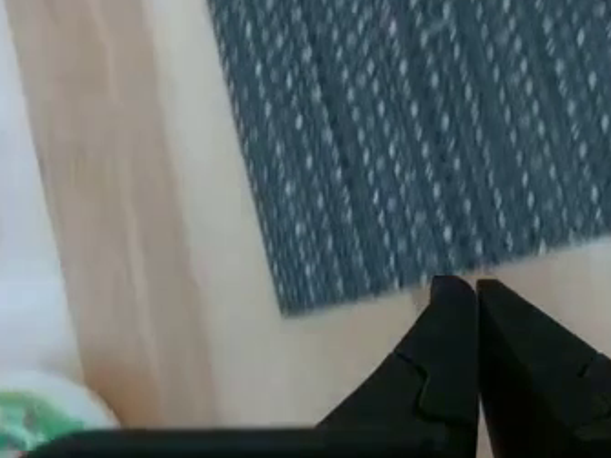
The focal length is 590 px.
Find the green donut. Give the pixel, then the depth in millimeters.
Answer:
(11, 437), 154 millimeters

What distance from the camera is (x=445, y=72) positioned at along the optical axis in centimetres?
13.9

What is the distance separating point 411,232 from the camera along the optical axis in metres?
0.143

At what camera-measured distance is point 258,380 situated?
0.515ft

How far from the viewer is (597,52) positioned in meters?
0.128

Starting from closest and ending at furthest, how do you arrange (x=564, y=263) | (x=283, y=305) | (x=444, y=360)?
1. (x=444, y=360)
2. (x=564, y=263)
3. (x=283, y=305)

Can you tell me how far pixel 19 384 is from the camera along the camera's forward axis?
158 mm

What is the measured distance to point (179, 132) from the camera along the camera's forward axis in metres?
0.162

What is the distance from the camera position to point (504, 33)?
134 mm

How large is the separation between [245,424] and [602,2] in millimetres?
136

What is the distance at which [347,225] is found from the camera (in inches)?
5.83

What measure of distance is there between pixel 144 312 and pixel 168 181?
35 millimetres

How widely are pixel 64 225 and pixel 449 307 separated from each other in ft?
0.392

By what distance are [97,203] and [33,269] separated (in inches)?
1.01

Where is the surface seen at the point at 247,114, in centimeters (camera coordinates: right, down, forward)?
(-1.4, -2.9, 15.5)

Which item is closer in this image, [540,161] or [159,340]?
[540,161]

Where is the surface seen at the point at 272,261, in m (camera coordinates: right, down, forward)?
(-0.007, 0.008, 0.155)

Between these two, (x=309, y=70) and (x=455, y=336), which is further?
(x=309, y=70)
